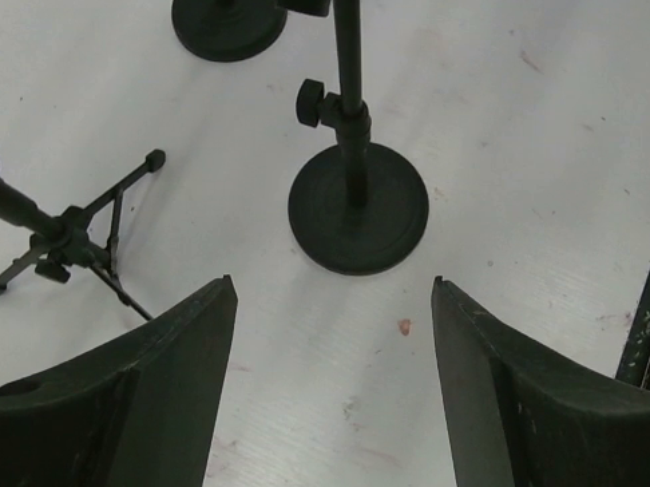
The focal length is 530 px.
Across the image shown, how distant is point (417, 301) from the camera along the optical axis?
16.18 inches

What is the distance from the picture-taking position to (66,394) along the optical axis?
7.4 cm

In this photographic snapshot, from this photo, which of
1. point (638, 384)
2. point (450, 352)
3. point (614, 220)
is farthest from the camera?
point (614, 220)

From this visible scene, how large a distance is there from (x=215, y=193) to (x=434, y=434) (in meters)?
0.260

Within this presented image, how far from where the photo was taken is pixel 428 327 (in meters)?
0.404

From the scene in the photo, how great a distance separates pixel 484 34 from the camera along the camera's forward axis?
1.579 feet

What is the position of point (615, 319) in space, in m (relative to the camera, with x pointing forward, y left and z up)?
(0.394, -0.226, -0.059)

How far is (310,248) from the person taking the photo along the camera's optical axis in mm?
421

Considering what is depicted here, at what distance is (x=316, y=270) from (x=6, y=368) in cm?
25.2

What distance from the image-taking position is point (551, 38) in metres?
0.475

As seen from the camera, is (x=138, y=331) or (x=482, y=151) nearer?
(x=138, y=331)

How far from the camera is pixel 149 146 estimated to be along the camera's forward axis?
1.544 feet

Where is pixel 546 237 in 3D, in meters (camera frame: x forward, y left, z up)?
(0.418, -0.181, 0.005)

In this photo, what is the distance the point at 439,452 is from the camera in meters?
0.377

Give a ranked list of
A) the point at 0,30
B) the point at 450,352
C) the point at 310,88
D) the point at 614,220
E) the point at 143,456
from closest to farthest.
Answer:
the point at 143,456, the point at 450,352, the point at 310,88, the point at 614,220, the point at 0,30

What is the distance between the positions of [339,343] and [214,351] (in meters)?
0.282

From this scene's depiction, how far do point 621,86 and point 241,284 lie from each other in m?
0.380

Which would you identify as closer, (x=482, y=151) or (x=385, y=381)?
(x=385, y=381)

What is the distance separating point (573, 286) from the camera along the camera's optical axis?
405 millimetres

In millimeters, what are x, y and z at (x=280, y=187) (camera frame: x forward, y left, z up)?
(449, 38, 47)

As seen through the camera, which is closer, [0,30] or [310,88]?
[310,88]

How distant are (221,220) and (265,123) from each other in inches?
3.81

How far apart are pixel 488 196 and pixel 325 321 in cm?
17.1
